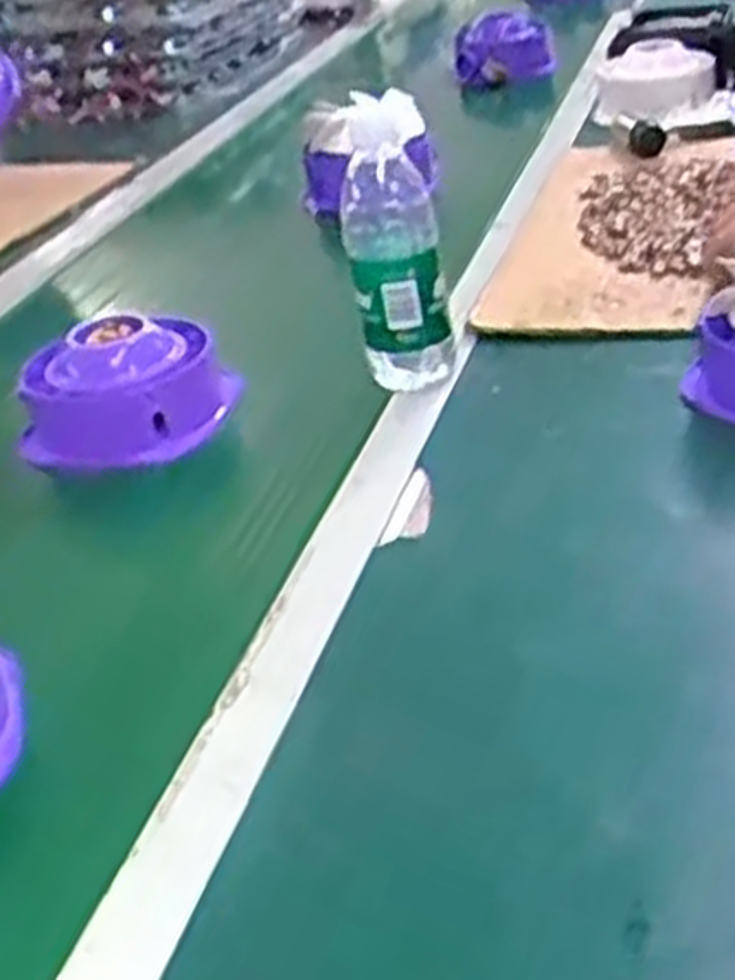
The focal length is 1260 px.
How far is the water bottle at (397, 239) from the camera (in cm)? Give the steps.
Opposite edges: (364, 92), (408, 392)
Real size ≈ 19.8 cm
Size in the image = √((408 - 364)² + (392 - 92)²) = 303 px
Distance from the camera = focal length × real size / size in the image = 1260 × 19.8 / 303 = 82.3 cm
